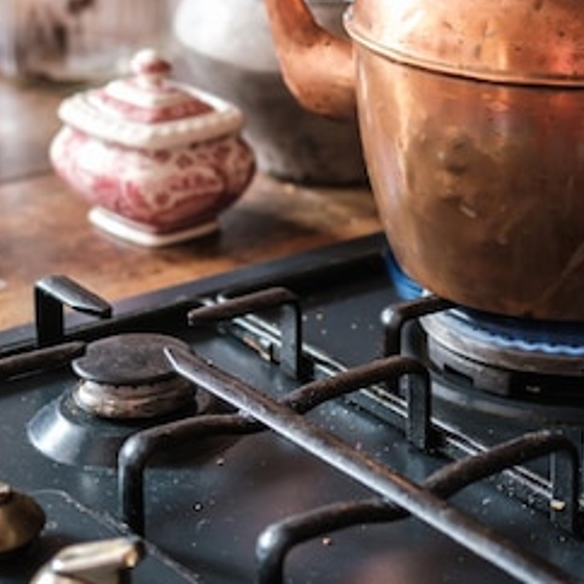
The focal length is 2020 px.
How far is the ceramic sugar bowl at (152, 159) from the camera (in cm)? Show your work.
Opposite edges: (104, 83), (213, 232)
True size ~ 10.8 cm
Size in pixels = sqrt((213 - 104)**2 + (232 - 83)**2) = 185 px
Distance from the camera = focal length * true size / size in pixels = 2020 * 10.8 / 185 = 117.9 cm
